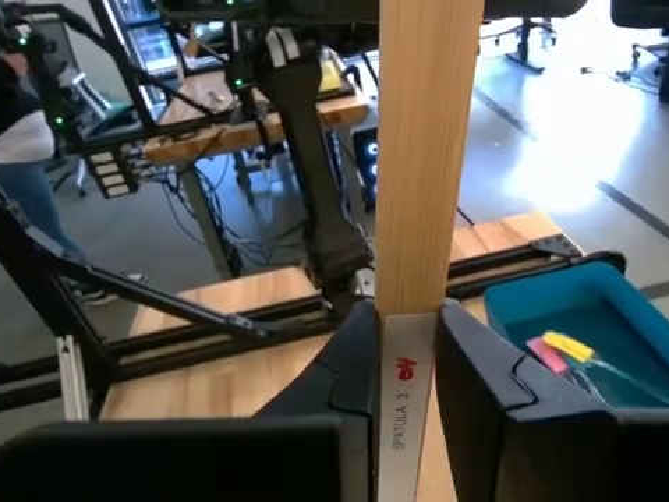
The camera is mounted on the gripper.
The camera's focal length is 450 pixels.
**What depth would a depth sensor at the camera report for the surface at (254, 162) (m)?**
about 2.88 metres

**What's the depth of the surface at (234, 275) in this frame (m)?**
about 1.80 metres

**Of the surface at (141, 127) and the surface at (542, 179), which lies nearer to the camera?**
the surface at (141, 127)

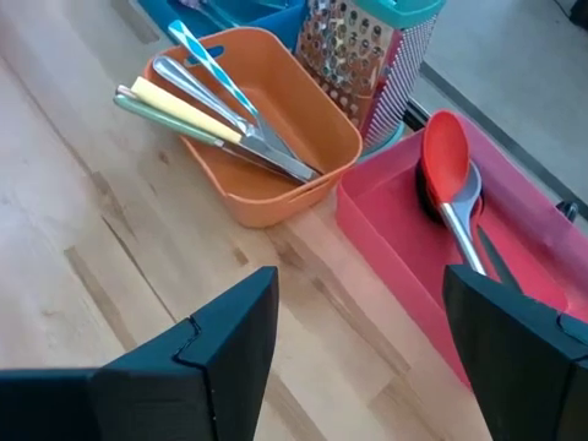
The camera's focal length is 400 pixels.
**What depth would a depth sensor at the camera report for the surface at (74, 335) (m)?**
about 0.36 metres

**What's the depth of the surface at (175, 303) in this frame (m)?**
about 0.38 metres

**Of the surface at (114, 244) and the surface at (573, 109), which lies nearer to the camera?**
the surface at (114, 244)

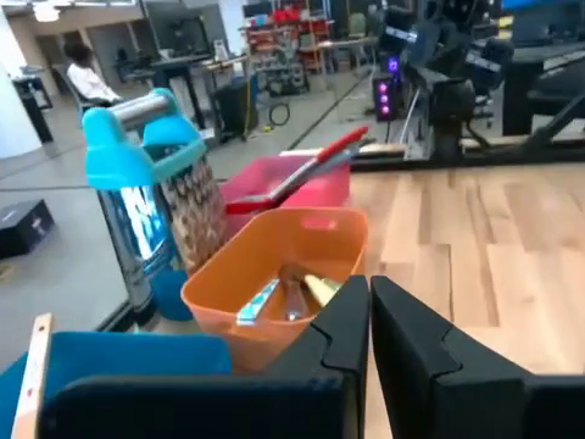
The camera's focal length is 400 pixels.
**What depth would a depth sensor at the camera report for the surface at (287, 372) (m)?**
about 0.06 metres

**What's the depth of the surface at (189, 128) in this frame (m)?**
about 0.44 metres

**Of the surface at (436, 157) and the surface at (56, 301), which lies nearer to the camera?**
the surface at (436, 157)

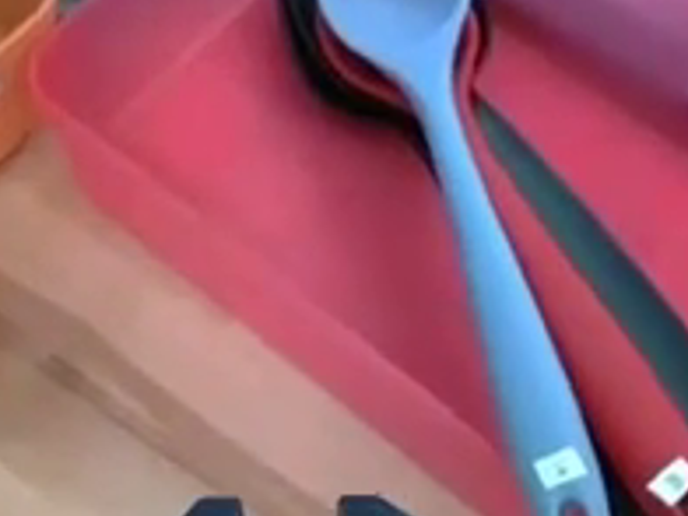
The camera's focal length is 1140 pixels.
**What depth would a depth sensor at the camera report for the surface at (293, 205) (m)?**
about 0.44 metres

**What's the depth of the surface at (640, 465) in this frame (m)?**
about 0.32 metres

**Of the surface at (8, 510) and the surface at (549, 12), which lies nearer to the camera?**
the surface at (8, 510)

